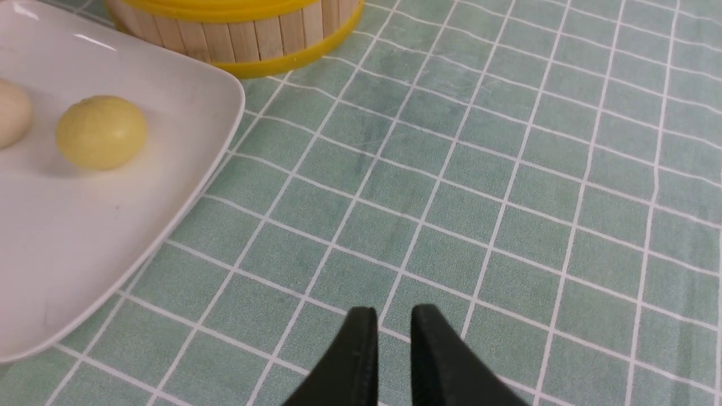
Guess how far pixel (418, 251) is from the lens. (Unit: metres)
About 0.310 metres.
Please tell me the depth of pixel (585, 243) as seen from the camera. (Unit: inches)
About 12.4 inches.
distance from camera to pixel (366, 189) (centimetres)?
About 33.2 centimetres.
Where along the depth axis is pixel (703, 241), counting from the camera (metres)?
About 0.320 metres.
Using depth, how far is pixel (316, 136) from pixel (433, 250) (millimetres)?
About 115 millimetres.
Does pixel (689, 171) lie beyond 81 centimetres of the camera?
No.
